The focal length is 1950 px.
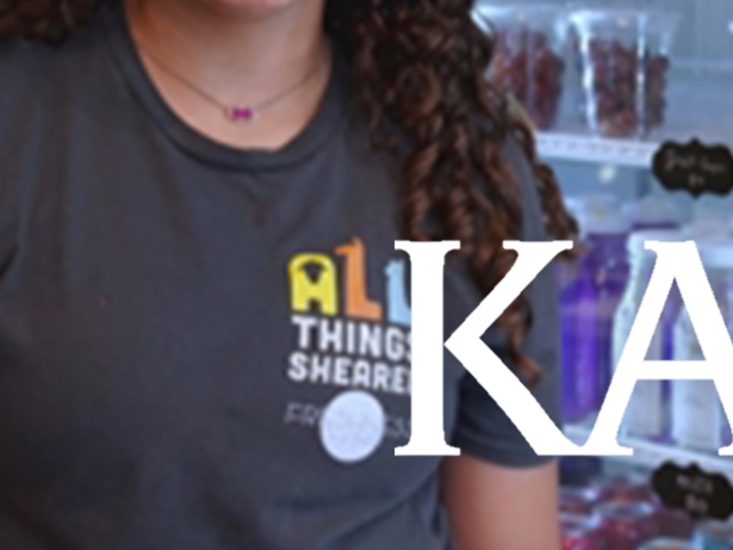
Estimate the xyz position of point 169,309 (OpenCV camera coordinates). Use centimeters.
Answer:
(-15, 3, 156)

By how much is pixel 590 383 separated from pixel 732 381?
16.8 inches

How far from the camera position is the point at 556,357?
69.4 inches

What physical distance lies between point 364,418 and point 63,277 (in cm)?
27

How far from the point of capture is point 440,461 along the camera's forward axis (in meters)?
1.76

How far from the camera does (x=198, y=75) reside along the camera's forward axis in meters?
1.62

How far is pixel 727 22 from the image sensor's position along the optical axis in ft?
8.62

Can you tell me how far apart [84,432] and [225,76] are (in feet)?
1.01

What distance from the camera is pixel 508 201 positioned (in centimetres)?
169

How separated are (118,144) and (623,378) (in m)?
1.08

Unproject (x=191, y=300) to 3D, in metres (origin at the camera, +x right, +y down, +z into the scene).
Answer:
(-0.14, 0.02, 1.56)

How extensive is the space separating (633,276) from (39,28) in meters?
1.15

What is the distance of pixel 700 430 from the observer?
2442 mm

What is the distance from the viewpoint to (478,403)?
1.72 metres

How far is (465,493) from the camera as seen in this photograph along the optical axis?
5.82 feet

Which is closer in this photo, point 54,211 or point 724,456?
point 54,211

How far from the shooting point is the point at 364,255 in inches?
63.7

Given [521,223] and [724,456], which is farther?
[724,456]

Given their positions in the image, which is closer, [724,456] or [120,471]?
[120,471]

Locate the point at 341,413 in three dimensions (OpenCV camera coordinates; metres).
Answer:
(-0.02, 0.11, 1.60)

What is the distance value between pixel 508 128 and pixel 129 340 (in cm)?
42
